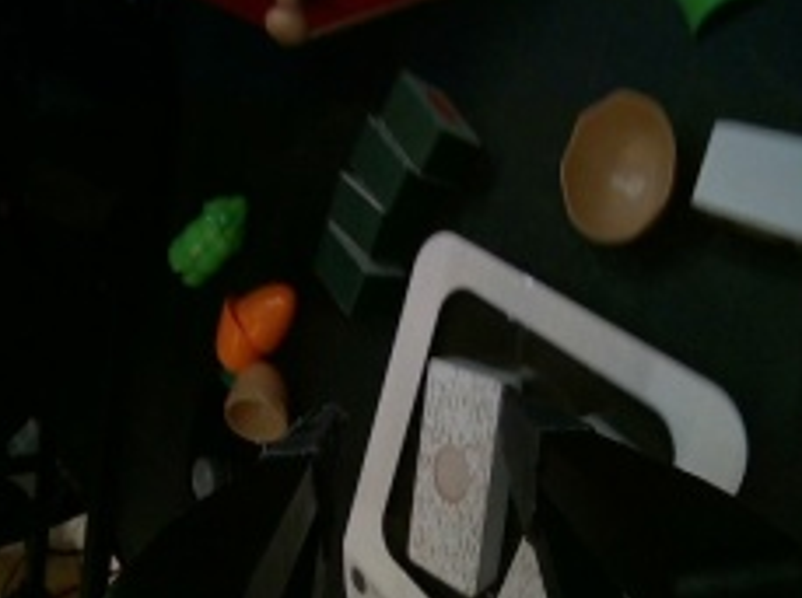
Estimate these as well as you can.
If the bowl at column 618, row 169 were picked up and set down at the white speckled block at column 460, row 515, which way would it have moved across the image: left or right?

left

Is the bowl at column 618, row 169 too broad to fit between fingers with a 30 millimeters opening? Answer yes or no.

yes

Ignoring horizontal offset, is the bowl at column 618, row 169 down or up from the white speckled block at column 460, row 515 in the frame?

up

